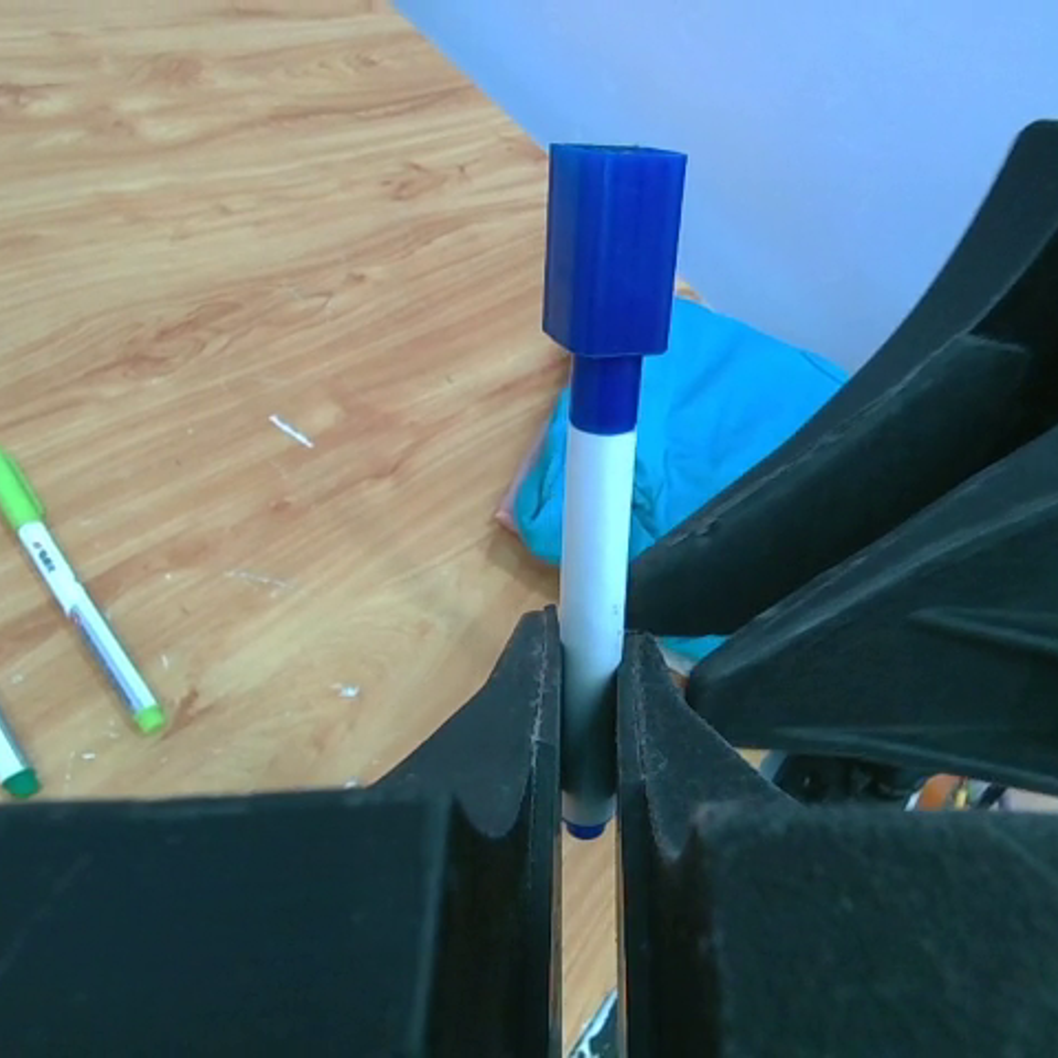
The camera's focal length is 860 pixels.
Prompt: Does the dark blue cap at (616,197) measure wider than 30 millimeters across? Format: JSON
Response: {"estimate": false}

